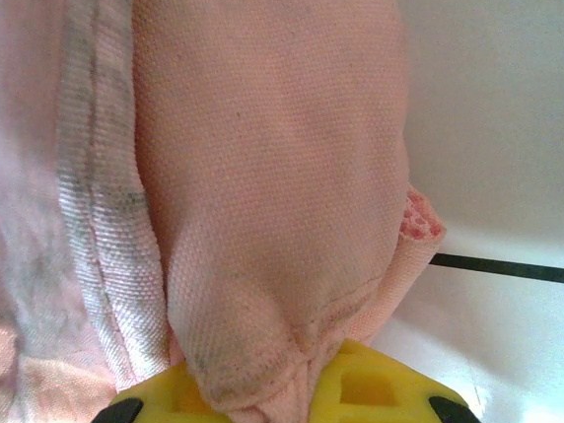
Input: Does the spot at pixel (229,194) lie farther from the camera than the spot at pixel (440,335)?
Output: nope
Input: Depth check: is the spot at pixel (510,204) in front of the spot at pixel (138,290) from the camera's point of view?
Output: nope
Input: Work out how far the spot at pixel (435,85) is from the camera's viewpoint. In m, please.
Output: Depth: 0.108 m.
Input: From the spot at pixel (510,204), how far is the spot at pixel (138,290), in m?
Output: The distance is about 0.094 m.
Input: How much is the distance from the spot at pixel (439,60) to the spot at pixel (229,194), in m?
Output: Estimated: 0.077 m.
